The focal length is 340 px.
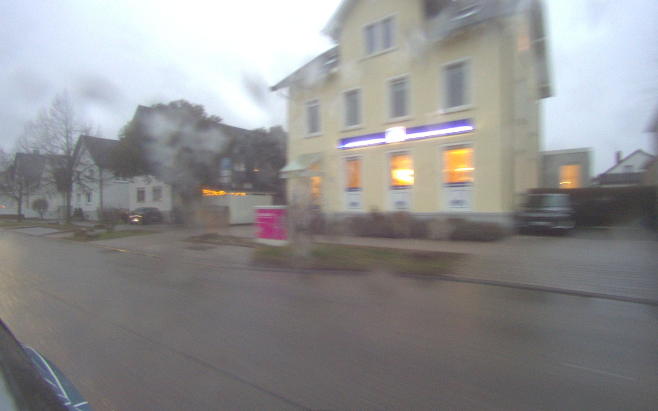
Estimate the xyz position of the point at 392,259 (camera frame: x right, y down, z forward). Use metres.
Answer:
(1.88, 1.47, 9.32)

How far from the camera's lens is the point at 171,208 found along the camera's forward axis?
2959 cm

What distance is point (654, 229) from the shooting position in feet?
46.2

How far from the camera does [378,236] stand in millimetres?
13989

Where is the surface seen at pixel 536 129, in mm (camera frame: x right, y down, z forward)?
(12707, -4337, 20457)

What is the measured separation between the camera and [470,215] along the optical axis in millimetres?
14382

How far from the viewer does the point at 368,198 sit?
57.4 ft

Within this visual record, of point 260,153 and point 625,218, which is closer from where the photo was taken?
point 625,218

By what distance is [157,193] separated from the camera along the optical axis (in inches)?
1263

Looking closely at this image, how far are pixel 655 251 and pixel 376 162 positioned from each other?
35.2 feet

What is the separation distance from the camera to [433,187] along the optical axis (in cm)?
1537

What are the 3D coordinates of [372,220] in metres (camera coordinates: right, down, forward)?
(2.14, 0.68, 15.09)

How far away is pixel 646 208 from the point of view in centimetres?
1448

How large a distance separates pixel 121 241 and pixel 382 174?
13.7m

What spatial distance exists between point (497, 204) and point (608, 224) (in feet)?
20.4

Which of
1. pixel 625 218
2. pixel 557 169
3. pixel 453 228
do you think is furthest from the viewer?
pixel 557 169

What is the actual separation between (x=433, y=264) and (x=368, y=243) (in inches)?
193

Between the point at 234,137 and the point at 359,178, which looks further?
the point at 234,137

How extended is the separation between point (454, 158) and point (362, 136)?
4.83 metres

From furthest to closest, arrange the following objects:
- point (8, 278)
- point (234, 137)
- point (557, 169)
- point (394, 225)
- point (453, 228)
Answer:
point (234, 137) > point (557, 169) > point (394, 225) > point (453, 228) > point (8, 278)

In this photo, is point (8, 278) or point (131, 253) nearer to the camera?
point (8, 278)

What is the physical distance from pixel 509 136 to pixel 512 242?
4538mm

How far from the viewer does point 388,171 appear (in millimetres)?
16835
